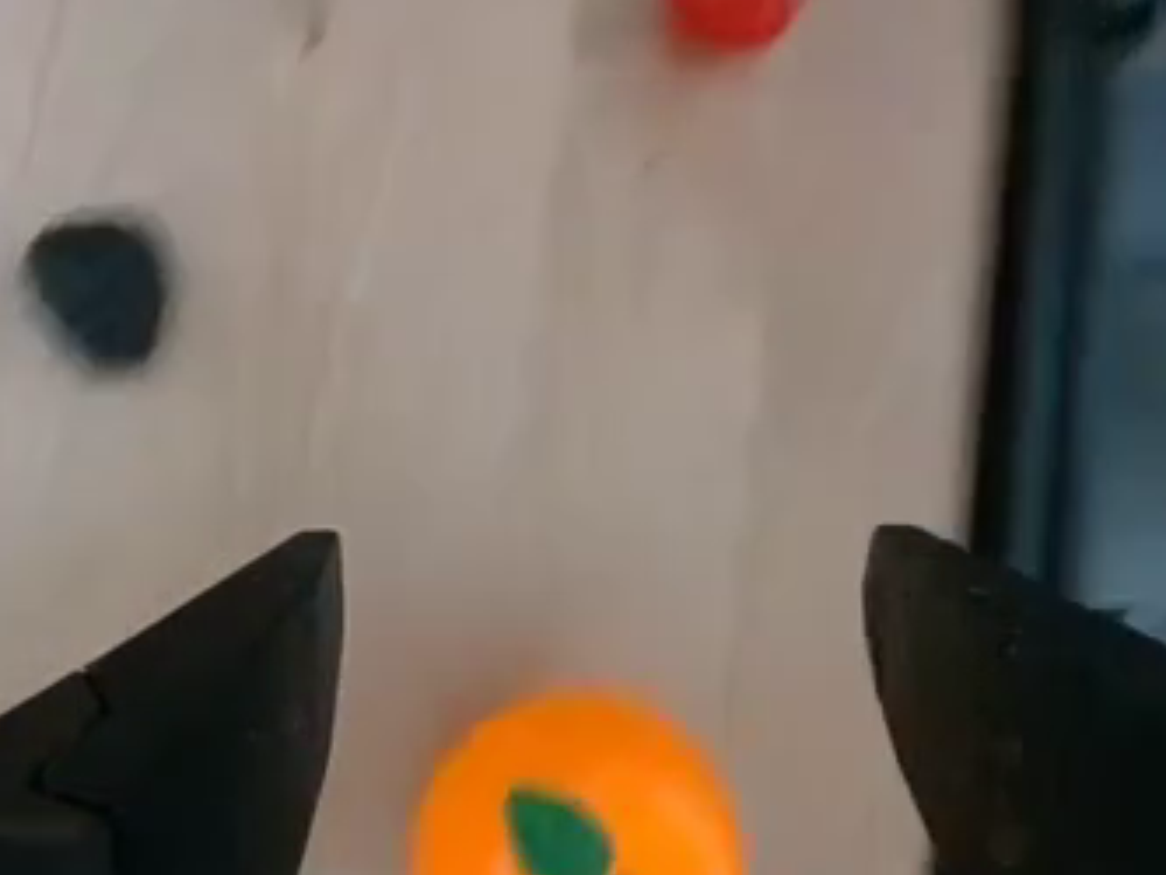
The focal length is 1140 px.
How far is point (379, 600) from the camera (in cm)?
19.4
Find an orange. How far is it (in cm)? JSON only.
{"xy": [575, 820], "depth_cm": 15.5}
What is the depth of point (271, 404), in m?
0.194
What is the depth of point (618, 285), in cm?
21.1
